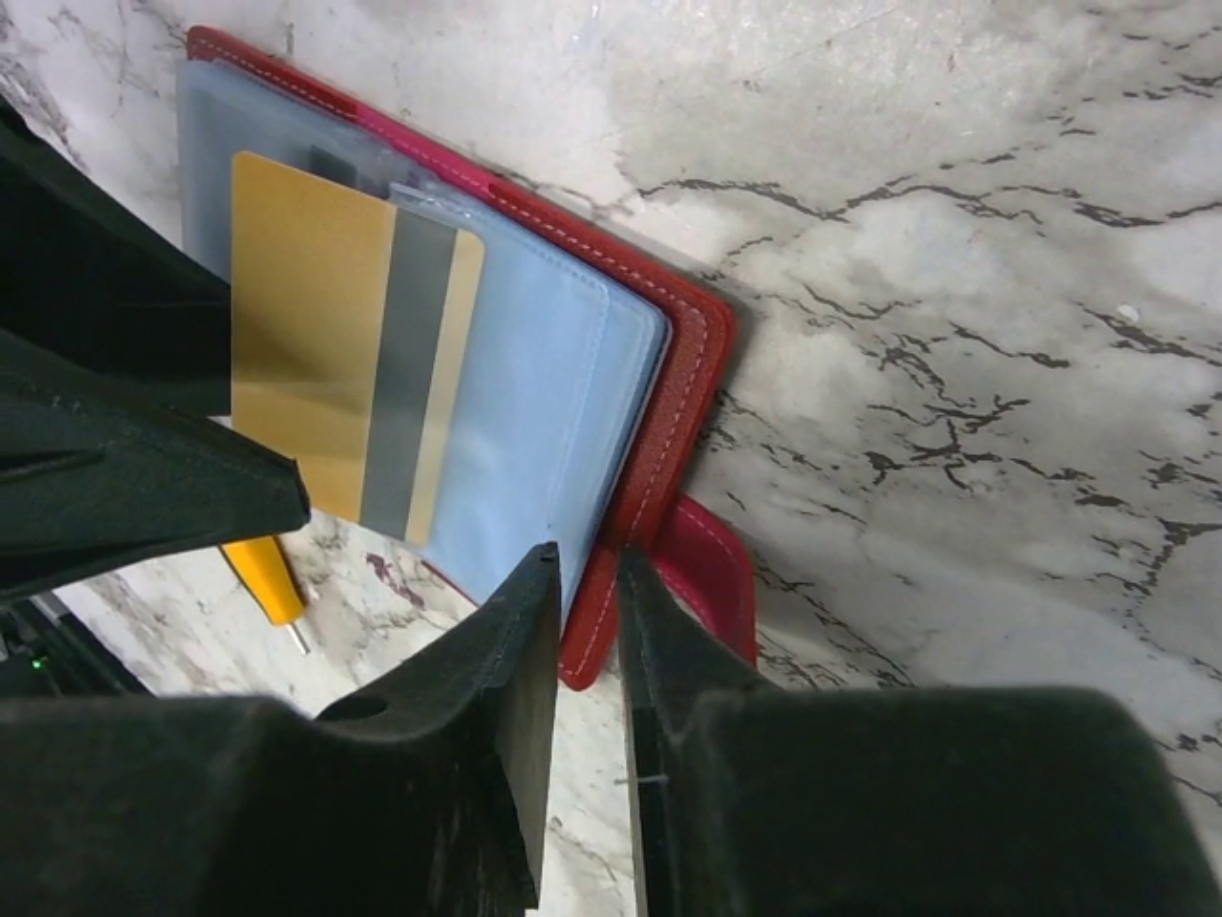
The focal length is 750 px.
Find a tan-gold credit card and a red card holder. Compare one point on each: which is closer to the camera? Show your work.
Tan-gold credit card: at (354, 287), depth ~ 15.6 cm
Red card holder: at (701, 319), depth ~ 12.8 cm
Comparison: 12.8 < 15.6
Answer: red card holder
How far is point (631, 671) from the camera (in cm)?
9.1
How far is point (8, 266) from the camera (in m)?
0.154
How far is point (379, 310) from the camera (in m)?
0.158
